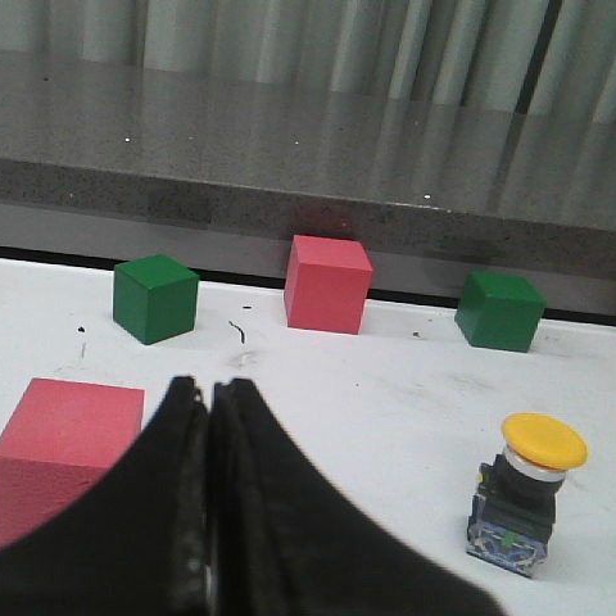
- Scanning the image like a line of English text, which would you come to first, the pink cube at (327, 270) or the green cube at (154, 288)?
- The green cube.
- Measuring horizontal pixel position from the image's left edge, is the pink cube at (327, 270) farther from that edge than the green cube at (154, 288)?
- Yes.
